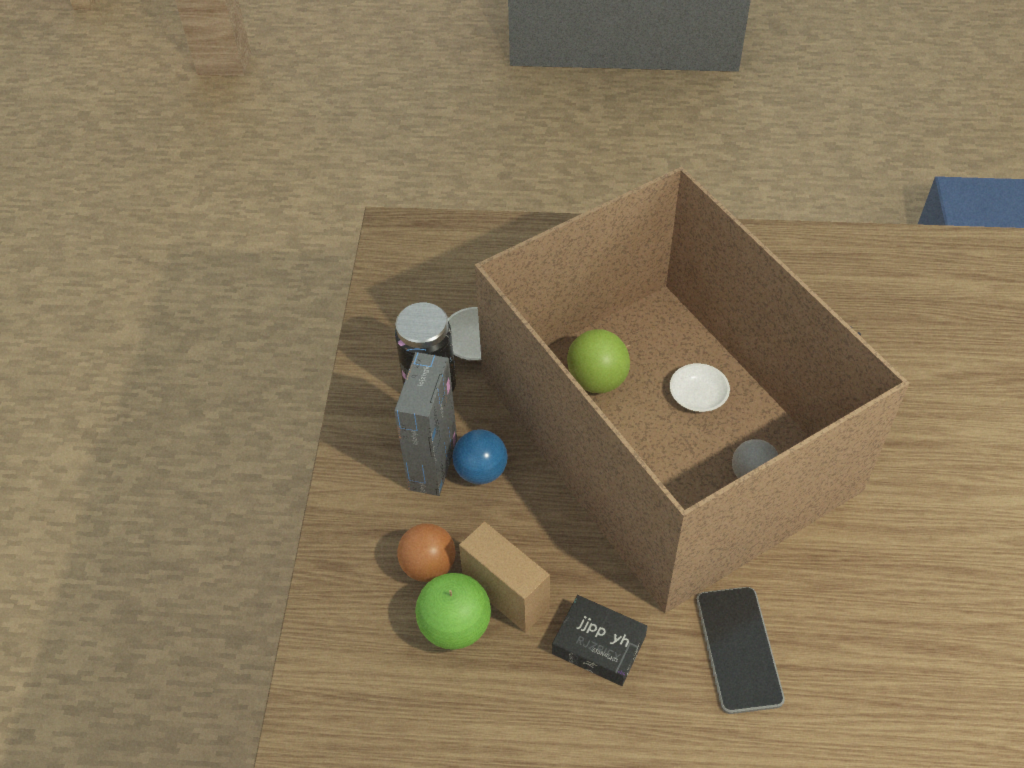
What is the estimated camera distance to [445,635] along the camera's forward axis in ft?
4.11

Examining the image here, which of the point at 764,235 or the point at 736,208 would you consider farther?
the point at 736,208

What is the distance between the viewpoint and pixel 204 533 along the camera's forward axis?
2.33 meters

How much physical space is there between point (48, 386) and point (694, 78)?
1.82 m

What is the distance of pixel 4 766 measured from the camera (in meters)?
2.05

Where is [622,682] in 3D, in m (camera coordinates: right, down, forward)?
(0.120, 0.324, 1.262)

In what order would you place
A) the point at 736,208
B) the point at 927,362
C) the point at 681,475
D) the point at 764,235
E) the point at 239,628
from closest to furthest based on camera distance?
the point at 681,475 < the point at 927,362 < the point at 764,235 < the point at 239,628 < the point at 736,208

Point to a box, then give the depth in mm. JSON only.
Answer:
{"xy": [426, 423], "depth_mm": 1297}

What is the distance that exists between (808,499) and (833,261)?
1.490 ft

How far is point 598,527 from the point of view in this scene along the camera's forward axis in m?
1.39

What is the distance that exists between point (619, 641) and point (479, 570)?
172 mm

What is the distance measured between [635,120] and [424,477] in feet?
6.16

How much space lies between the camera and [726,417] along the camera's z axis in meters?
1.48

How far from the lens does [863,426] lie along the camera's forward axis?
4.105 ft

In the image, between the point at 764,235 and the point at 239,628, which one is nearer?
the point at 764,235

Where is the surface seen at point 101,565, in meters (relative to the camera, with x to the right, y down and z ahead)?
(-0.809, 0.357, 2.288)

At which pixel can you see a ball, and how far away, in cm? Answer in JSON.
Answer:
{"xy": [426, 552], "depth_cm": 130.5}

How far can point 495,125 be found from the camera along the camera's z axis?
3.04 m

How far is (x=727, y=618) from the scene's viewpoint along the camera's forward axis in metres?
1.31
